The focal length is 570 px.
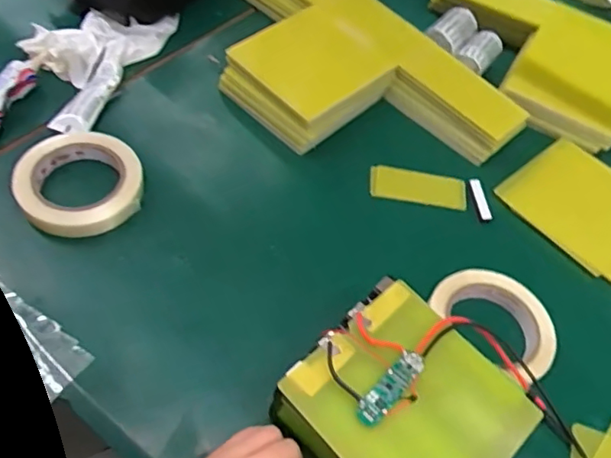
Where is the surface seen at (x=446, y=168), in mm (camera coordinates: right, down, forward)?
(157, -68, 630)

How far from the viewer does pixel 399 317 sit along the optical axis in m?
0.43

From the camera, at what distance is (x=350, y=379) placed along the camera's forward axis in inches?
15.65

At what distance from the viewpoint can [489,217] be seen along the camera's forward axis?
59.5 centimetres

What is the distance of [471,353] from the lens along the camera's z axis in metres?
0.43

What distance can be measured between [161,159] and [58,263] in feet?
0.50

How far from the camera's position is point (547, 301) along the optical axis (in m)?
0.54

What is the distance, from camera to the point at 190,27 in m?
0.70

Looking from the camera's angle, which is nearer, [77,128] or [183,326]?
[183,326]

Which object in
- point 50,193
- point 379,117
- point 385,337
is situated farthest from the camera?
point 379,117

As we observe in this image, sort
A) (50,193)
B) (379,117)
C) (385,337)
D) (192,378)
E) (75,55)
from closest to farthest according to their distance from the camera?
(385,337) < (192,378) < (50,193) < (75,55) < (379,117)

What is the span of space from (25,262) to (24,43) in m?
0.27

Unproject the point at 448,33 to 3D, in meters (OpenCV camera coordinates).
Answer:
(0.177, -0.242, 0.701)

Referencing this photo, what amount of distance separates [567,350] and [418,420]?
0.20 metres

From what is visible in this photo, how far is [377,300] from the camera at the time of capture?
43.9 centimetres

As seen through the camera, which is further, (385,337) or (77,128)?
(77,128)

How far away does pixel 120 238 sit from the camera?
20.46 inches

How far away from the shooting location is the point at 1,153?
1.751 feet

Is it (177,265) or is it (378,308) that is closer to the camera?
(378,308)

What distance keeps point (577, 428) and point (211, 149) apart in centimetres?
43.6

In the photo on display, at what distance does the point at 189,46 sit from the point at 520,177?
0.41m

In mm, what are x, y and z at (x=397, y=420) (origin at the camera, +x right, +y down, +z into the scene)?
(63, 131, 387)

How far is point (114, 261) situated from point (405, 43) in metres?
0.44
